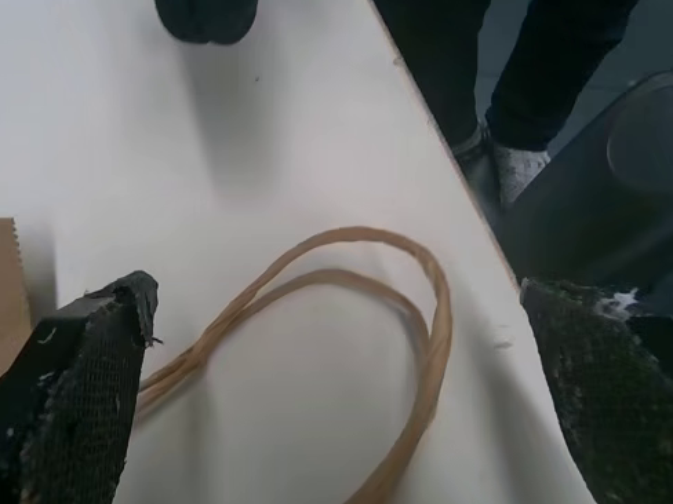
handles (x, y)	(443, 336)
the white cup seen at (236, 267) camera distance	Can't see any white cup.
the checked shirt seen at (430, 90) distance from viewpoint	Not in the image.
